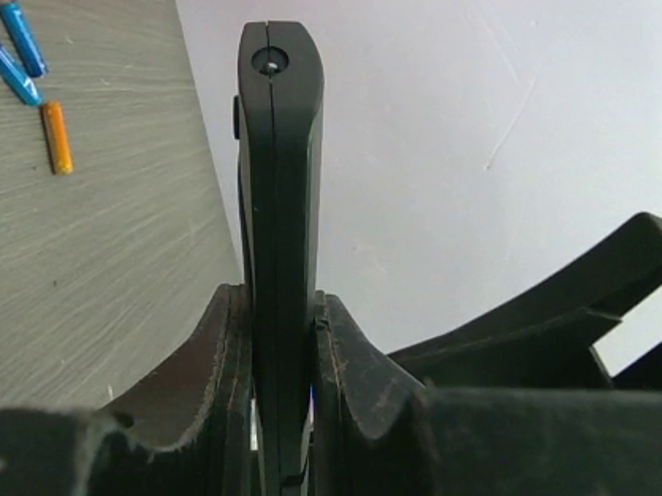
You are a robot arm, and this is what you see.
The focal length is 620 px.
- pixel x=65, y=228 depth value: 35.9 cm.
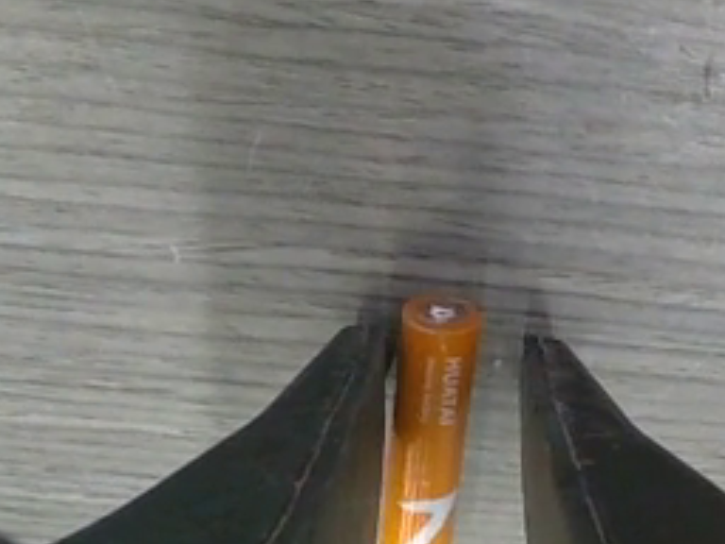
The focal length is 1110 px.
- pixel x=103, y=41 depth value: 13.5 cm.
